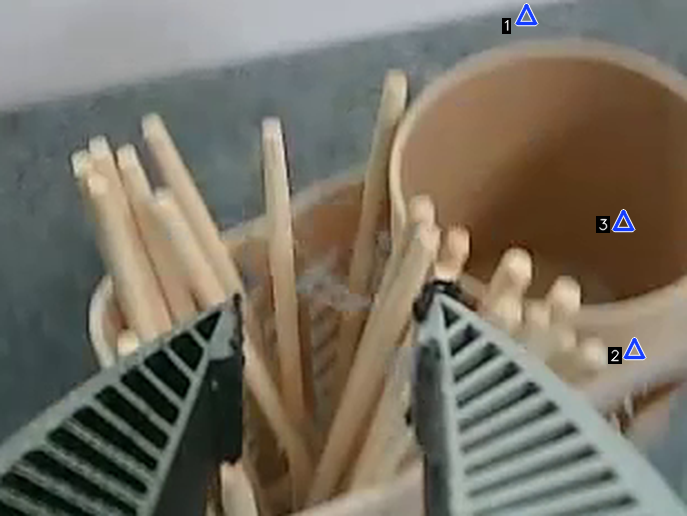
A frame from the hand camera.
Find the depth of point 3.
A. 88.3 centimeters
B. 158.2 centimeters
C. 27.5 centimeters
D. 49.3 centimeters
C.
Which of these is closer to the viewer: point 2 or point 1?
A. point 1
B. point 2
B.
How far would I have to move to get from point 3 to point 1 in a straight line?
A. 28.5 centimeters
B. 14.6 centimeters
A.
